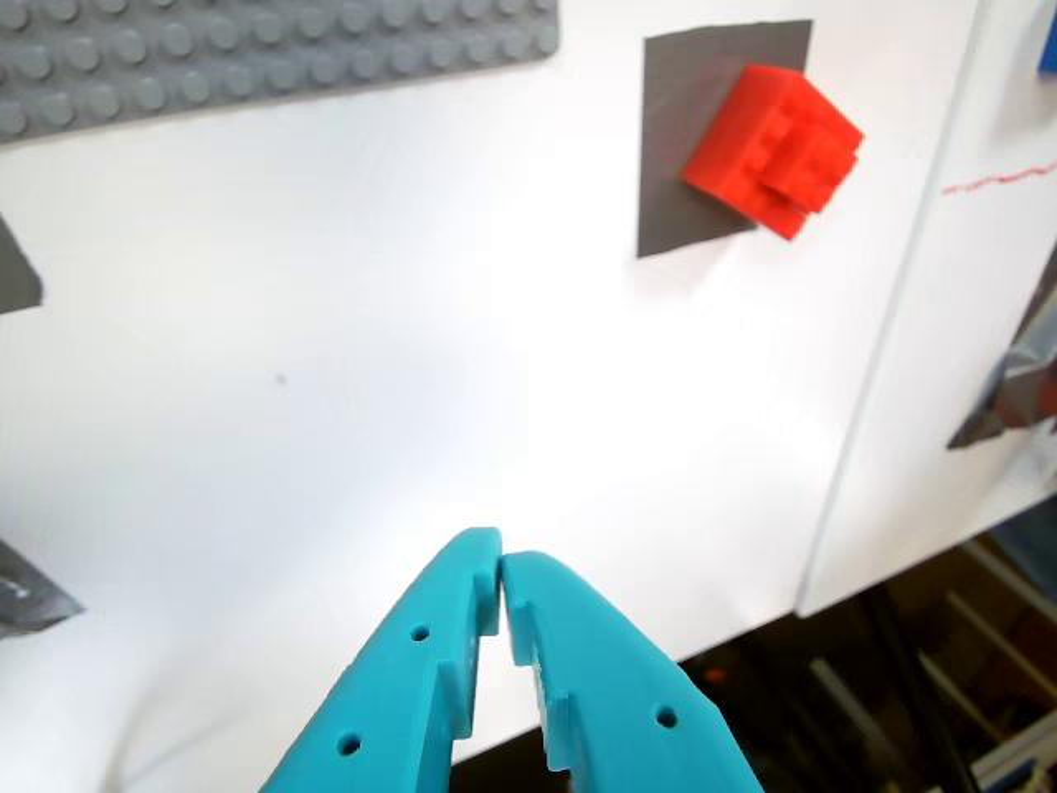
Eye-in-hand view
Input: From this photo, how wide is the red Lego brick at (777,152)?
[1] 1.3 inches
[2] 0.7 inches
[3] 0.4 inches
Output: [1]
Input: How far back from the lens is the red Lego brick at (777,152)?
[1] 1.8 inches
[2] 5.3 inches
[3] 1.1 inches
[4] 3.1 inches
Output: [2]
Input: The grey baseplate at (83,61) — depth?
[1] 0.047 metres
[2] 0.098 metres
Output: [2]
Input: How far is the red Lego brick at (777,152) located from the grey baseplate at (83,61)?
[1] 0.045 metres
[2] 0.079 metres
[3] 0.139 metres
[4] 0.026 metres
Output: [3]
